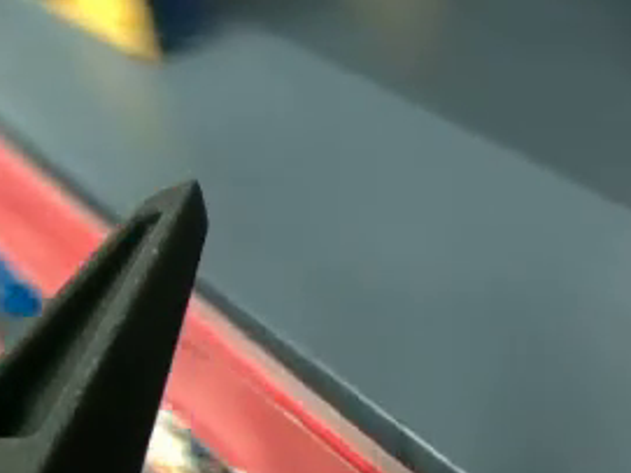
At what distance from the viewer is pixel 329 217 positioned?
0.299m

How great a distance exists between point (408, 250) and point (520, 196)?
52 mm

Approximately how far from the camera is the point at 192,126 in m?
0.348

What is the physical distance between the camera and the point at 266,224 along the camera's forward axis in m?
0.301

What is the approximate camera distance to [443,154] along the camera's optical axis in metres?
0.316

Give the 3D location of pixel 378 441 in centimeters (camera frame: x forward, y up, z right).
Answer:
(23.8, -6.3, 2.0)

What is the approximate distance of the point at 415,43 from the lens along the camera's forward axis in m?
0.376

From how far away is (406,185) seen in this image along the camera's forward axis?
0.306m

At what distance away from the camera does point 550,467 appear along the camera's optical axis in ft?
0.712

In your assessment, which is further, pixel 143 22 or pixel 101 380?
pixel 143 22

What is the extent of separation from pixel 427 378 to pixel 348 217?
0.261 ft

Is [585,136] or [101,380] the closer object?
[101,380]

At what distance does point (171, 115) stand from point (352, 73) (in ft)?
0.277

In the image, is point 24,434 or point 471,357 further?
point 471,357

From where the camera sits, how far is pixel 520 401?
23.3 cm

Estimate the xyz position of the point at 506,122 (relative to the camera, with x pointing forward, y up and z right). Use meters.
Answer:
(0.326, 0.051, 0.084)

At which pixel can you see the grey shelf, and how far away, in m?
(476,301), 0.262 m

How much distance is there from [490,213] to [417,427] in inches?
3.80
